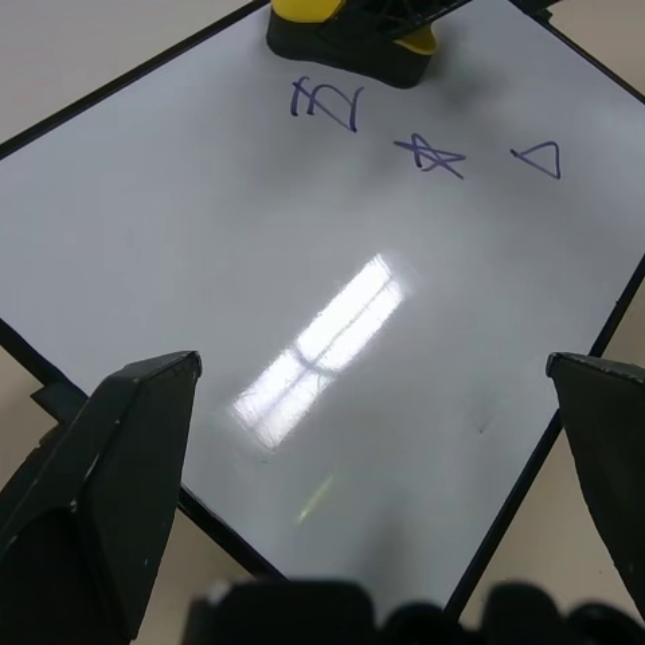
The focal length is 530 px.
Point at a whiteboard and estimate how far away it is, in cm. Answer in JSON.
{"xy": [374, 254], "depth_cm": 18.9}
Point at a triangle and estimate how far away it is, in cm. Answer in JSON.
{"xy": [543, 157], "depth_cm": 23.3}
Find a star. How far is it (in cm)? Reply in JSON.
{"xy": [438, 157], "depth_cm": 21.5}
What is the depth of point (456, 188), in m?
0.21
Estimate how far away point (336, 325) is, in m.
0.17
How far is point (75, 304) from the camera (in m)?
0.15
